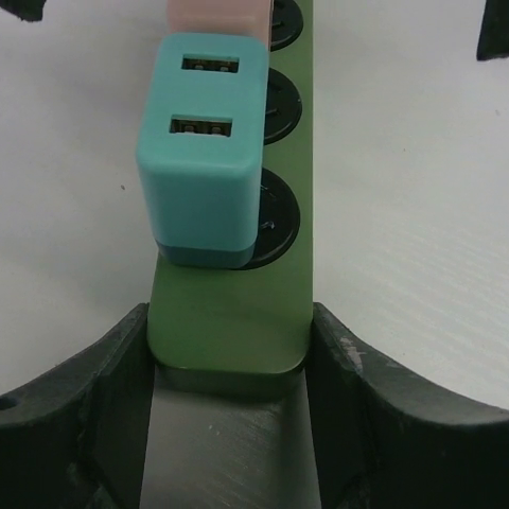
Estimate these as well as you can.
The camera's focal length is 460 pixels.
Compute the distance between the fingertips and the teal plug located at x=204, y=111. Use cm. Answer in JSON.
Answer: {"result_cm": 7.3}
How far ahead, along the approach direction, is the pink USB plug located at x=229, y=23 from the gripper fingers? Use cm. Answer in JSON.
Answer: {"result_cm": 3.2}
